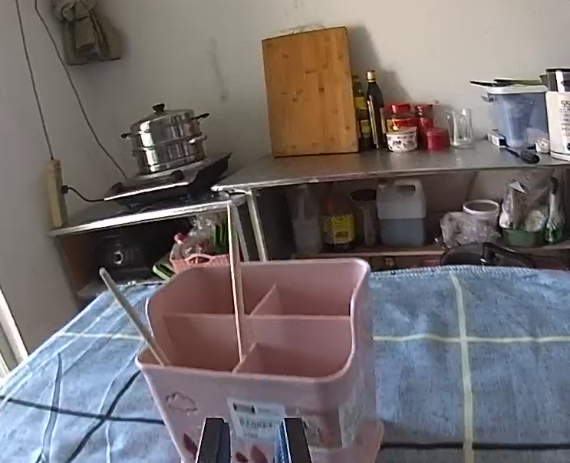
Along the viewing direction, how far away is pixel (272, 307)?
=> 332 millimeters
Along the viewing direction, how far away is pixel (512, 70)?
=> 1400 millimeters
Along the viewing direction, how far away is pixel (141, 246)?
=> 1602 millimeters
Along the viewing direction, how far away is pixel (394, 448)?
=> 318 millimeters
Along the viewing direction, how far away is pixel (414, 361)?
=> 417 millimeters
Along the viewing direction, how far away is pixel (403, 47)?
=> 1488 millimeters
